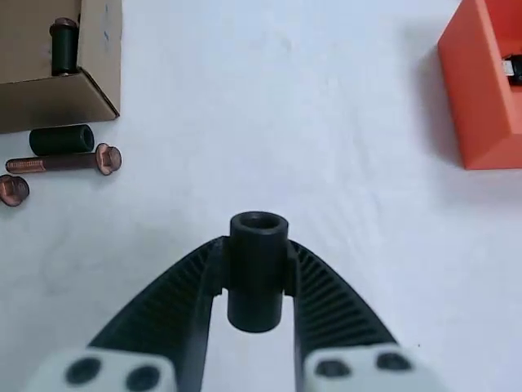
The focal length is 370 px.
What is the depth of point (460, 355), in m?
0.199
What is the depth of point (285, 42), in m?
0.271
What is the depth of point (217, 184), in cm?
23.6
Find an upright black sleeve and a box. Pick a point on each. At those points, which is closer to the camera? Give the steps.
Upright black sleeve: at (258, 270), depth: about 12.5 cm
Box: at (49, 98), depth: about 22.6 cm
Comparison: 12.5 < 22.6
Closer to the camera: upright black sleeve
